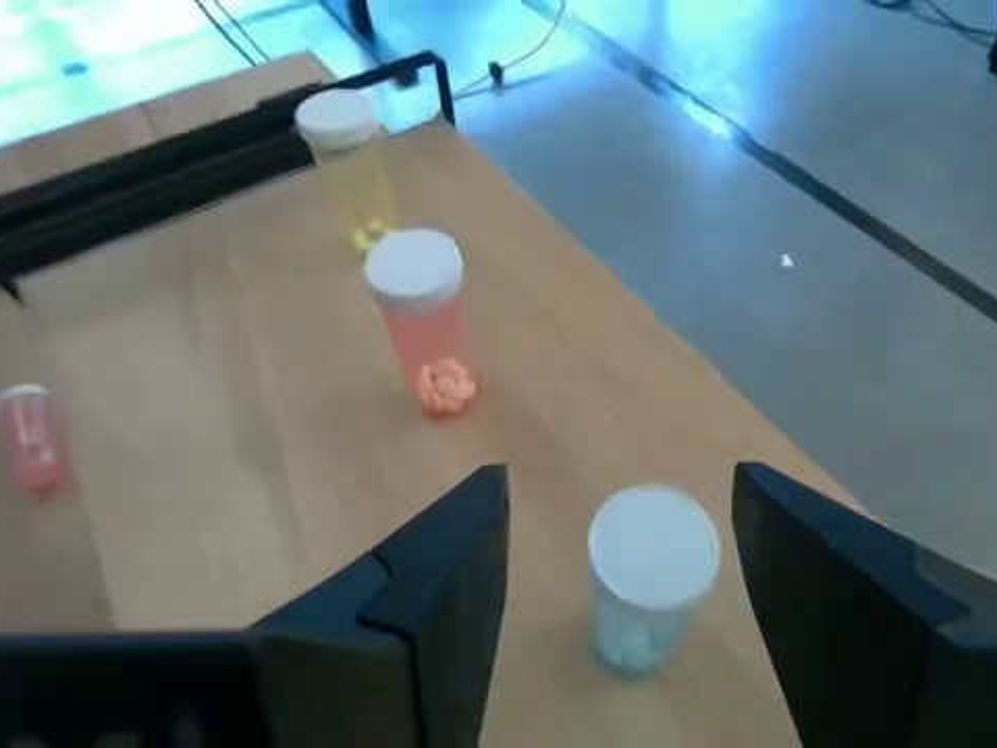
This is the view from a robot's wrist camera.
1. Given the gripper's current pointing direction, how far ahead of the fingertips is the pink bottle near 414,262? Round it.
Roughly 9 centimeters ahead of the tips.
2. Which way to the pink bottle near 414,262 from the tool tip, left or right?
Going by the photo, left.
